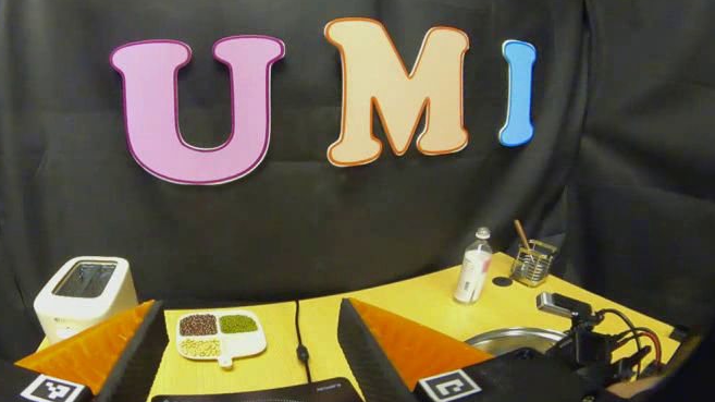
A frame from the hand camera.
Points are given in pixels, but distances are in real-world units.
### Can you measure the spot at column 217, row 232 to the spot at column 259, row 160?
17.0 centimetres.

### I'd like the distance from the camera to the small bottle seen at column 475, row 267.
65.7 centimetres.

### Between the small divided dish seen at column 217, row 333 and the white toaster seen at column 82, row 292, what's the distance?
24.6 centimetres.

